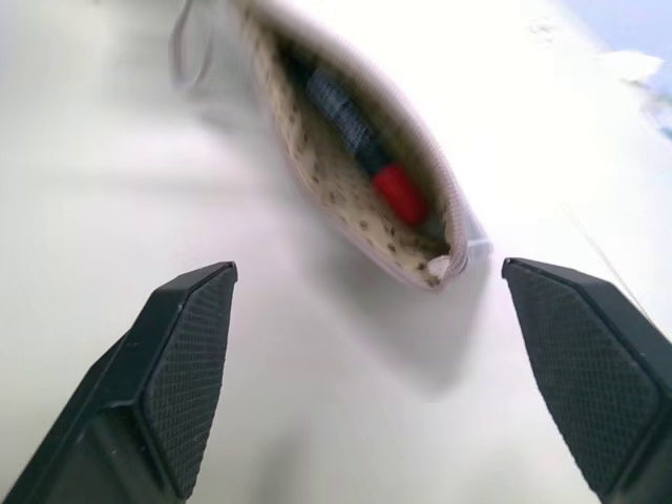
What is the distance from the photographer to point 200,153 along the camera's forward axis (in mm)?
213

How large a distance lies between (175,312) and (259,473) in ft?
0.276

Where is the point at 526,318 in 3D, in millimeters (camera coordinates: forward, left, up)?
(92, -44, -15)

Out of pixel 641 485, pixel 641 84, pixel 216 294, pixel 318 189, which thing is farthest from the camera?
pixel 641 84

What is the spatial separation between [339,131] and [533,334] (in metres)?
0.144

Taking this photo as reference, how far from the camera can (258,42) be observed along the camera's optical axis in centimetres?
17.4

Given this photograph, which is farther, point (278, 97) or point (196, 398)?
point (278, 97)

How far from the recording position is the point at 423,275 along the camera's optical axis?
15.8cm

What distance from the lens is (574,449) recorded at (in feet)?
0.242

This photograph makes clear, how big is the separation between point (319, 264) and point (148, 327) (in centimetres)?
13.4

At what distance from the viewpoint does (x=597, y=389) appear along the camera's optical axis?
0.068 m

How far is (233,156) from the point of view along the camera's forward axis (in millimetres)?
220

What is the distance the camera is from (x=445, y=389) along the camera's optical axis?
175 mm

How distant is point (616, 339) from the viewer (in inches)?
2.50

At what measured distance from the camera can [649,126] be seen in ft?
1.658

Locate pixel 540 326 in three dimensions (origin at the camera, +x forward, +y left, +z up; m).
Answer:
(0.086, -0.044, -0.016)

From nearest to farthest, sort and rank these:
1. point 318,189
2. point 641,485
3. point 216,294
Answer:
point 641,485
point 216,294
point 318,189

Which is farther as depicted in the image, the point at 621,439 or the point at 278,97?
the point at 278,97

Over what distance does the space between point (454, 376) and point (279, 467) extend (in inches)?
3.36

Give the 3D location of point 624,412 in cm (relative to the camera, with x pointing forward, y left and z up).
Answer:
(6.2, -4.4, -2.4)

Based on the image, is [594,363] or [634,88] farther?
[634,88]

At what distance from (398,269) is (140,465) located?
0.115 metres
